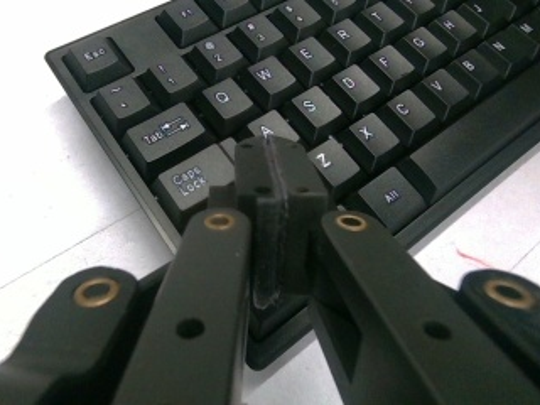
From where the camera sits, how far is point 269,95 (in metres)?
0.12

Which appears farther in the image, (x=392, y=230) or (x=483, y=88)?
(x=483, y=88)

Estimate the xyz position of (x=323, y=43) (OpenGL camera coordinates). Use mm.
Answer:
(20, 62, -144)

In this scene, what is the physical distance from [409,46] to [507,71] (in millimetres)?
40

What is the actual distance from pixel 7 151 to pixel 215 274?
0.11 meters

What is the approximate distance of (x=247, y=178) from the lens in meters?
0.08

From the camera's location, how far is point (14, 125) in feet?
0.42

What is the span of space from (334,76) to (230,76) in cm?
3.7

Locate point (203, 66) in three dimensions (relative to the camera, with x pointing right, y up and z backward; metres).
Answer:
(-0.024, 0.048, -0.128)

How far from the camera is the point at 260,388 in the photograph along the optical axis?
0.344 ft

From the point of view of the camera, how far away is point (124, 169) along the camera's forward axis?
0.361ft

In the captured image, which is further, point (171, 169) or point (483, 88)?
point (483, 88)

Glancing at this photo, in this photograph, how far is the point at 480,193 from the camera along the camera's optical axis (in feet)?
0.48

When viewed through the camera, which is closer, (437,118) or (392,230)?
(392,230)

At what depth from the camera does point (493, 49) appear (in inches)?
5.93

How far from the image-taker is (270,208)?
7.7 centimetres

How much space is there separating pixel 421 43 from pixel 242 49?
6.9 cm
